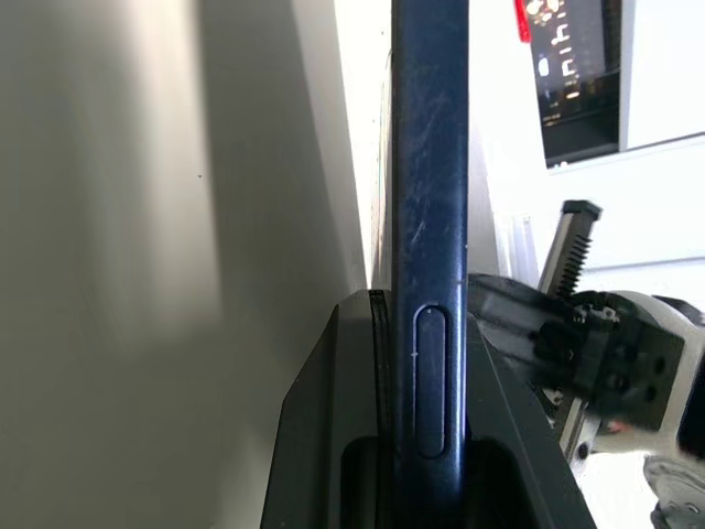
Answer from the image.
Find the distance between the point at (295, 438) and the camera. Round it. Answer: 0.06 m
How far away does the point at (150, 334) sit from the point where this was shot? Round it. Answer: 0.08 m
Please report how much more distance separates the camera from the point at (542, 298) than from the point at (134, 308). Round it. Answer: 0.07 m
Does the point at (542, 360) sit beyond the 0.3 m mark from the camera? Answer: no
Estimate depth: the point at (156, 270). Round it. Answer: 0.08 m
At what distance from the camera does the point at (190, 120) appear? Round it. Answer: 0.09 m
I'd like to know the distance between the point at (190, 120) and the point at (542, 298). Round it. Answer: 0.12 m
